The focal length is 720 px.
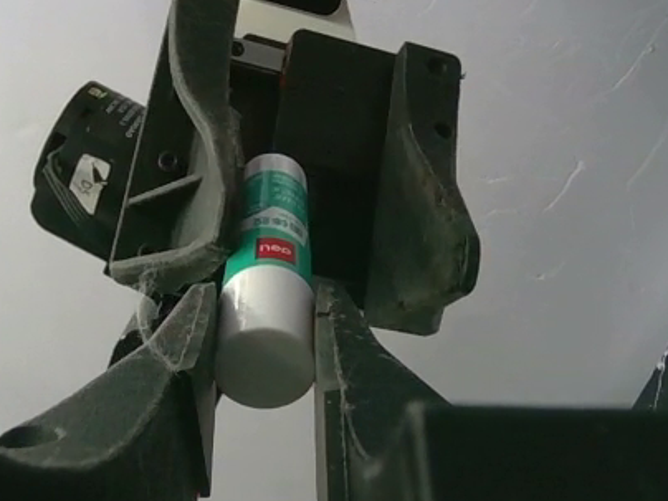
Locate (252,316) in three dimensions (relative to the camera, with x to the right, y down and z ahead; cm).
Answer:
(-1.5, 1.2, 13.1)

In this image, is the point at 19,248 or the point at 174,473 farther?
the point at 19,248

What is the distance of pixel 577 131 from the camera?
680 mm

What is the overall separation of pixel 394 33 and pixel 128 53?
25.4 centimetres

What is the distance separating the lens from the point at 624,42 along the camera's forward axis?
2.136ft

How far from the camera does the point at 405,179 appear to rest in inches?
8.35

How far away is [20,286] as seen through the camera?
2.514 feet

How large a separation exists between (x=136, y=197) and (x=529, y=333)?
23.99 inches

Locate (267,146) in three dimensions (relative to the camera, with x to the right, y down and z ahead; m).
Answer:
(-0.023, -0.035, 0.240)

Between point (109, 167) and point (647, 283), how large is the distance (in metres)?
0.598

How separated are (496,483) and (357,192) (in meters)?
0.213

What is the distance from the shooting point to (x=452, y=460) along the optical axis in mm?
39

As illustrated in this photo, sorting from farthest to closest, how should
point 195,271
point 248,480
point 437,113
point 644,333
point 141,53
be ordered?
point 248,480
point 644,333
point 141,53
point 437,113
point 195,271

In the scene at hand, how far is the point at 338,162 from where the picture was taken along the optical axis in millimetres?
243

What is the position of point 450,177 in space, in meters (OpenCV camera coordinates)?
(0.032, -0.020, 0.196)

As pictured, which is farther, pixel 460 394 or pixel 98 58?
pixel 460 394

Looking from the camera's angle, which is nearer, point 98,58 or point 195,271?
point 195,271

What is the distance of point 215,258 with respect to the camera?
0.530 ft

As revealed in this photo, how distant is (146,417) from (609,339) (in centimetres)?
74.5

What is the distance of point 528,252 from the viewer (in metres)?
0.725

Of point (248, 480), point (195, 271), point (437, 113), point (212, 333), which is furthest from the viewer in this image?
point (248, 480)

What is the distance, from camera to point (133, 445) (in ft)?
0.231

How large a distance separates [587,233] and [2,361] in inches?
25.39
